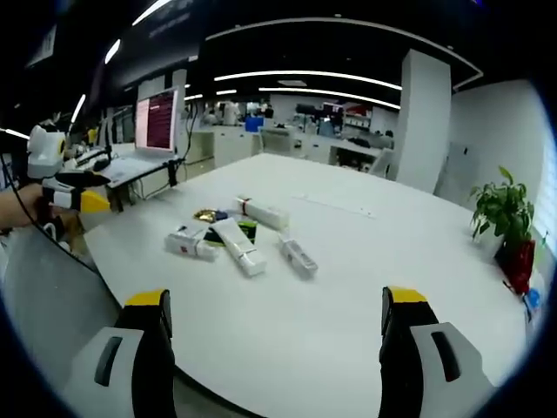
For this image, determine the depth of the spot at 271,208.
A: 101.3 centimetres B: 46.8 centimetres C: 21.6 centimetres
Answer: B
the camera and the spot at 390,177 more than 100 centimetres apart?
A: Yes B: No
Answer: A
Which is nearest the camera out of the spot at 334,359 and the spot at 399,232?
A: the spot at 399,232 B: the spot at 334,359
Answer: B
Depth of the spot at 177,293 from the viewer?
A: 26.0 centimetres B: 12.6 centimetres
Answer: A
Checking: how far is the spot at 399,232 from the spot at 271,208?
A: 182.3 centimetres B: 39.4 centimetres C: 392.0 centimetres D: 84.8 centimetres
Answer: B
Give the depth of the spot at 353,322 relative to the camera.
A: 23.4 centimetres B: 34.0 centimetres
Answer: A
What's the length of the vector from the spot at 177,293 to the spot at 353,322?
A: 15.8 centimetres B: 8.4 centimetres C: 55.3 centimetres D: 29.5 centimetres
Answer: D
Please tell me the depth of the spot at 157,207 as seen from the camera.
A: 50.9 centimetres B: 267.1 centimetres C: 153.7 centimetres D: 88.5 centimetres
Answer: A
